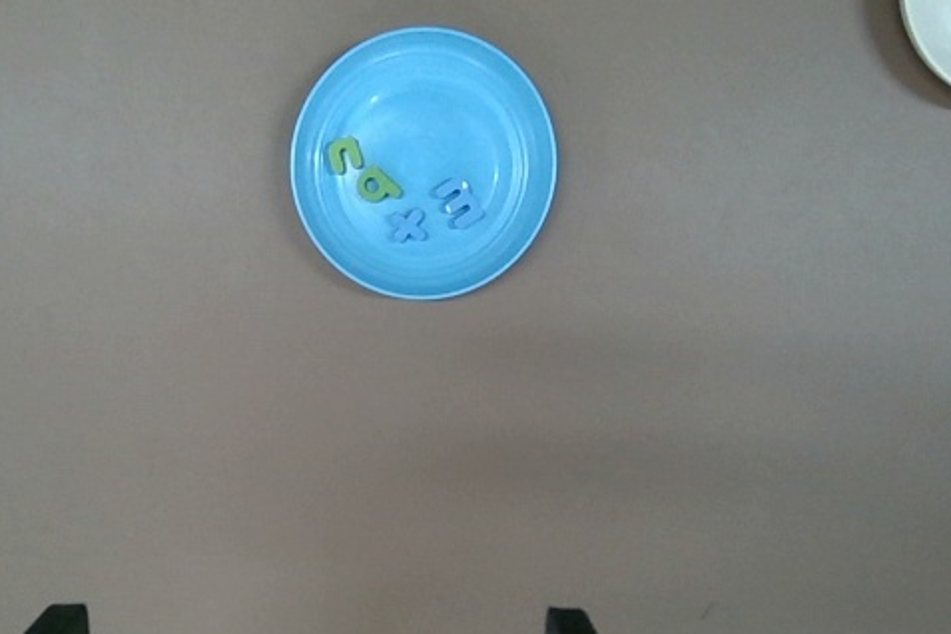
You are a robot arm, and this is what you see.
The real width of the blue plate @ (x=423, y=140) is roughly 19.9 cm.
